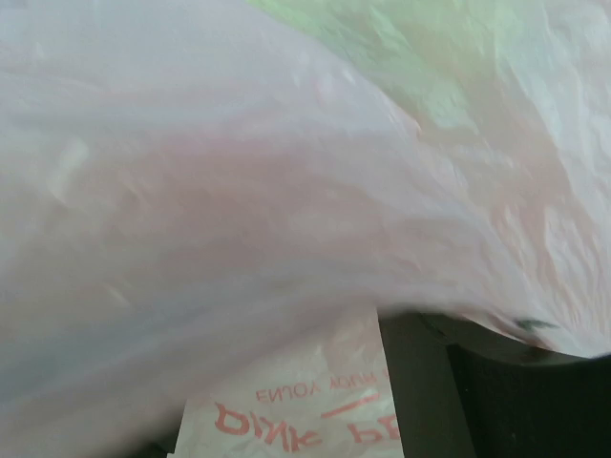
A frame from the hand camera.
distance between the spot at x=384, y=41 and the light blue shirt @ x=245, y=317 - Not in frame
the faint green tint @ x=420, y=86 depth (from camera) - 22 cm
